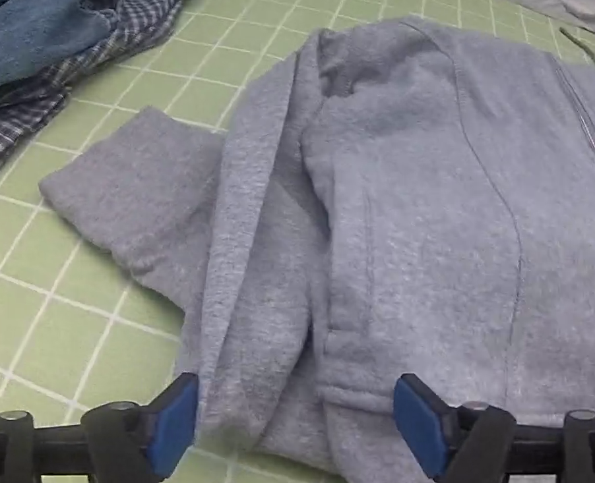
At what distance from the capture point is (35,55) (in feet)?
0.872

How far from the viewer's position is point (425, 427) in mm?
108

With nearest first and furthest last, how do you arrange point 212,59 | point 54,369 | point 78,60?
point 54,369
point 78,60
point 212,59

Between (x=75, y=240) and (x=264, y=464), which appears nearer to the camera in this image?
(x=264, y=464)

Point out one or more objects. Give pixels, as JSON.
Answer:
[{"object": "grey hoodie", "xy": [464, 211]}]

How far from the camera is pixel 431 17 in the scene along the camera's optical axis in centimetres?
43.6

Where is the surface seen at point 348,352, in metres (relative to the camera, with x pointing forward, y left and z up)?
(0.170, -0.018, -0.039)

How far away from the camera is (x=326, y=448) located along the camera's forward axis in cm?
17.8

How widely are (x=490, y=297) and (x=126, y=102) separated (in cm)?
26.3

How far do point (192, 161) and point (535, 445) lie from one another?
0.234 metres

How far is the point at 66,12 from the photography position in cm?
28.6

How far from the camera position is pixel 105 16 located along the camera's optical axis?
0.319m

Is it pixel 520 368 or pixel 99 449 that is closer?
pixel 99 449

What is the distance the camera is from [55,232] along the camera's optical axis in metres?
0.251

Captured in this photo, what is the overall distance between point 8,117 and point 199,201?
6.14 inches

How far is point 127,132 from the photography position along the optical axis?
288 mm

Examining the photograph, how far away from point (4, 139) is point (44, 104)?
0.130ft

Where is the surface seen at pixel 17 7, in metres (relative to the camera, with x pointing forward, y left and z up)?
(0.277, 0.194, 0.167)
